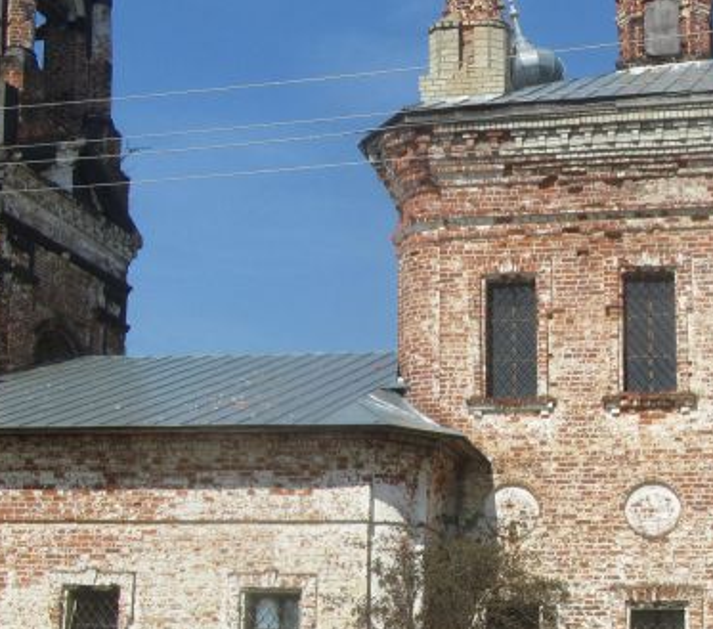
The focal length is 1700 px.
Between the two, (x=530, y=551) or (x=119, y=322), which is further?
(x=119, y=322)

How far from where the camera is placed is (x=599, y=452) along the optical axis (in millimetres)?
18873

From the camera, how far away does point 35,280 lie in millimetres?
24046

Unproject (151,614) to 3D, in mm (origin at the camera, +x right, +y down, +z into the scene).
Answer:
(-2109, 3108, 18379)

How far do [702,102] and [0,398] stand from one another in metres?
8.93

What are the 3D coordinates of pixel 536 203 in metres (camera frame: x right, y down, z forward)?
(2.08, -1.28, 19.67)

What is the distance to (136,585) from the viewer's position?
18512mm

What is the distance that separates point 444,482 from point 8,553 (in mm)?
4756

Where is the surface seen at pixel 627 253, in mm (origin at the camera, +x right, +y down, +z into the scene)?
(3090, -687, 19253)

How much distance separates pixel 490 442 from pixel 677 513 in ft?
7.35

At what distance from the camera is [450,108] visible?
1997 cm

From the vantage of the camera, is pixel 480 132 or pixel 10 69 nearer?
pixel 480 132

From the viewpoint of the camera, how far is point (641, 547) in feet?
60.8

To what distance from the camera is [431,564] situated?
17.6m

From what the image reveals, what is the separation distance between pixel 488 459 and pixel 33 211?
8.23 meters

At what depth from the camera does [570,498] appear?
61.9 ft

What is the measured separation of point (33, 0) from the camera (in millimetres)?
24762

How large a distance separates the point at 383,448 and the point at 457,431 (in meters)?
1.69

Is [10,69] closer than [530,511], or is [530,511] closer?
[530,511]

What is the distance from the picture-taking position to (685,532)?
1841 centimetres

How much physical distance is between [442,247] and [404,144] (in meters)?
1.32
